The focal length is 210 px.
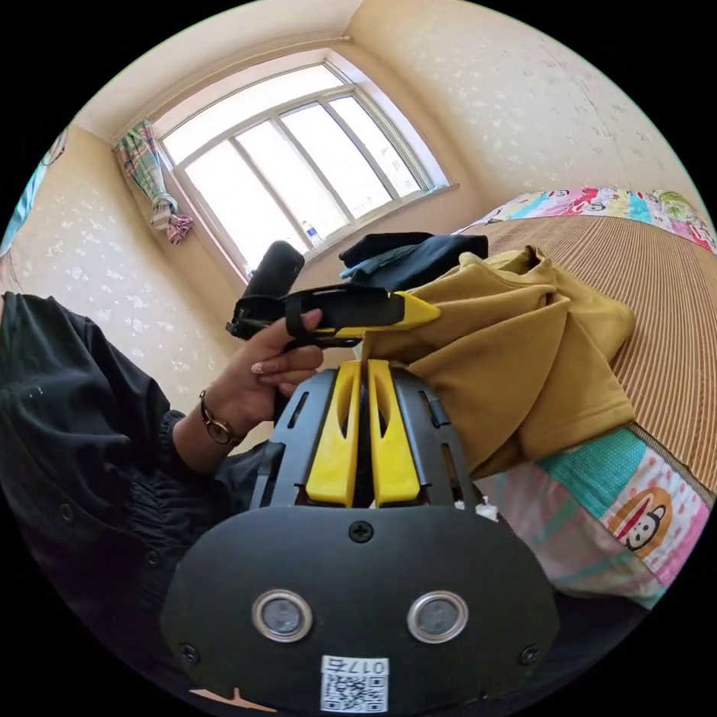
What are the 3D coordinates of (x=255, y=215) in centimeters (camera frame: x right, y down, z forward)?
(-81.3, -114.3, 137.4)

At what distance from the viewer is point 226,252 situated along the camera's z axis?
1.368 meters

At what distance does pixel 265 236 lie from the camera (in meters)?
1.451

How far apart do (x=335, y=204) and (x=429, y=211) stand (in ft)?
2.552

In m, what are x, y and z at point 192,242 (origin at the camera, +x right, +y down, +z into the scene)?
(-1.245, -0.891, 1.187)

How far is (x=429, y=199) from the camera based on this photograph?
58.13 inches

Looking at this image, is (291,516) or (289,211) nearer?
(291,516)

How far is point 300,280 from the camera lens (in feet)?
5.079

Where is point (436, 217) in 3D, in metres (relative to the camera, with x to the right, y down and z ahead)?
(0.653, -1.206, 1.526)

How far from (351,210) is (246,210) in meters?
0.858

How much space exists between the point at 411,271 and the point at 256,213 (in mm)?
1555

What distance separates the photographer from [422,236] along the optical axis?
2.464 feet

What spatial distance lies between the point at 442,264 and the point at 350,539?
60.9cm

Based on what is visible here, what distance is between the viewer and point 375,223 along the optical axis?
1482 mm

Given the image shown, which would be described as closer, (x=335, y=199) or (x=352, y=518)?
(x=352, y=518)

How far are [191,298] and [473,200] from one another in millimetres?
2481

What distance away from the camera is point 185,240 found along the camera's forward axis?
1.165 metres

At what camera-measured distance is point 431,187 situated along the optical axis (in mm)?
1568

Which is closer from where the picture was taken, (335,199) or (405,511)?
(405,511)

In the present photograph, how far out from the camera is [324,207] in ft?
4.886

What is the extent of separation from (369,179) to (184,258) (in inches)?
64.82
